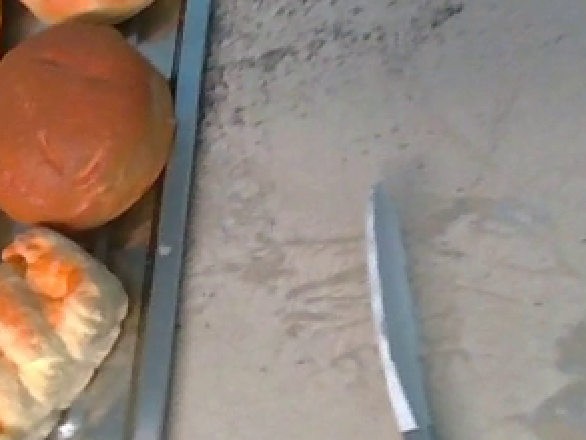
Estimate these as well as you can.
Operator: Where along the depth axis is the point at 366,191, counting from the camera (cm)?
Robot: 33.7
Operator: If I drew a straight line from the point at 352,322 to the point at 123,342, how long would it be (cm)?
Robot: 10.1
Operator: Is the point at 217,159 less than 19 centimetres out from the lens? Yes or no?
Robot: No.
